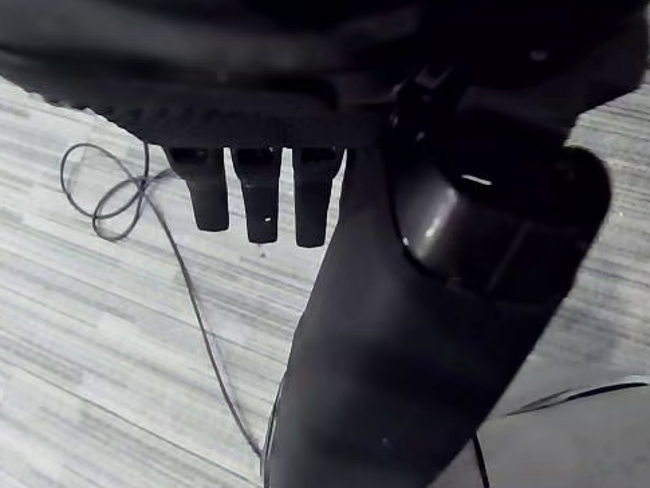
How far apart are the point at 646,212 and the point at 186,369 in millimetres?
711

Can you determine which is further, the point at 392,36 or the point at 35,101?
the point at 35,101

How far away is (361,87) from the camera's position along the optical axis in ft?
0.253

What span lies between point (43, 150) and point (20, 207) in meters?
0.112

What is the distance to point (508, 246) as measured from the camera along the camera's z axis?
8.5 centimetres

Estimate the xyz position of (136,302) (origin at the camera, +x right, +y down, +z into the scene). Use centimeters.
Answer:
(-31.8, 9.9, 67.5)

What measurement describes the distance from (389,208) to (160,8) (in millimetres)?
56

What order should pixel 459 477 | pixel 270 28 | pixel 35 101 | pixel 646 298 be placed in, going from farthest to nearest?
1. pixel 35 101
2. pixel 646 298
3. pixel 459 477
4. pixel 270 28

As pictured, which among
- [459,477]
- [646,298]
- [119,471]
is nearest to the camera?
[459,477]

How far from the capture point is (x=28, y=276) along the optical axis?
28.63 inches

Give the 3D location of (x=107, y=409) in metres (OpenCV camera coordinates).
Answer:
(-0.365, 0.279, 0.661)

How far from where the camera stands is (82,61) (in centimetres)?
6.6

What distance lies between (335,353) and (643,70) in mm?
93

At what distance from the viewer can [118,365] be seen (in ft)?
2.189

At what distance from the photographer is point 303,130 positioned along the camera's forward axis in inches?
3.58

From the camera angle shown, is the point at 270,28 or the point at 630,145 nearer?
the point at 270,28

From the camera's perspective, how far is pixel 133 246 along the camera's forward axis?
689 mm

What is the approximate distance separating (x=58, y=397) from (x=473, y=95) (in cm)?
83.2

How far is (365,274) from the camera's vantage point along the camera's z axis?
10.0cm

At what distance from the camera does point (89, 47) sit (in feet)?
0.214

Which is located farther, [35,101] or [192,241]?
[35,101]

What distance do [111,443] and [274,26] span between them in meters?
0.774

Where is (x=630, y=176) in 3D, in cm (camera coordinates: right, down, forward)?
(42.3, -9.2, 57.2)
